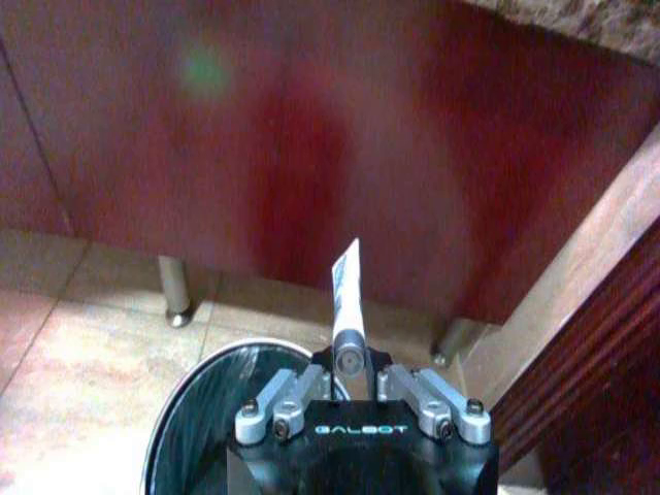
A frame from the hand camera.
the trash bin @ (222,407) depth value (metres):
0.454
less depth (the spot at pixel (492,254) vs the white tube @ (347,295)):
white tube @ (347,295)
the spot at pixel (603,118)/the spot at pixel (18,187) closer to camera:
spot at pixel (603,118)
